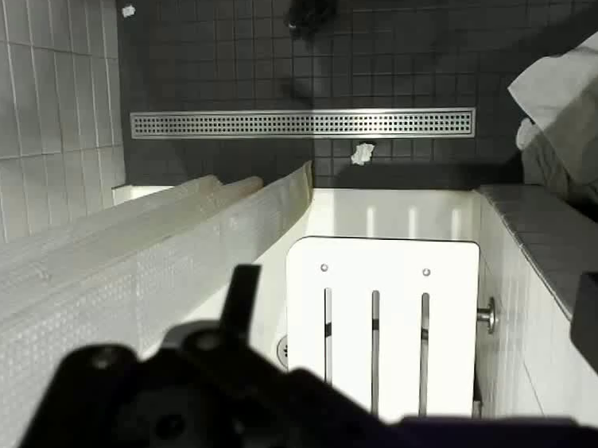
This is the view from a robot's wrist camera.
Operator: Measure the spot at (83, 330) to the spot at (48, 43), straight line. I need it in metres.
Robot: 1.02 metres.
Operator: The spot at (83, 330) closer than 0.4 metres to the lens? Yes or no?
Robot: No.
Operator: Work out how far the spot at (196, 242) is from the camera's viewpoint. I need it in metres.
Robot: 0.84 metres.
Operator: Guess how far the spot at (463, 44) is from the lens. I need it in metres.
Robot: 1.44 metres.
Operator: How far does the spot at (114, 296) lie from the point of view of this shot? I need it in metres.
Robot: 0.65 metres.
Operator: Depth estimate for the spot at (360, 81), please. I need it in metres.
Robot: 1.52 metres.
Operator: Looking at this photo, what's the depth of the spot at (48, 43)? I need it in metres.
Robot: 1.39 metres.
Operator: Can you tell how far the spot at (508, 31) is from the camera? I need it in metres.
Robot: 1.40 metres.
